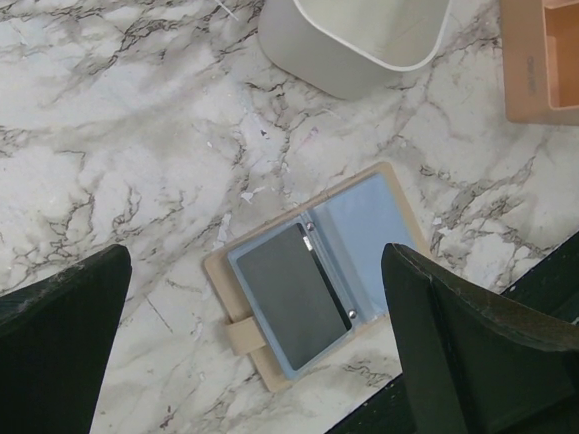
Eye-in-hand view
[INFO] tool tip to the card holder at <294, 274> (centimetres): 15
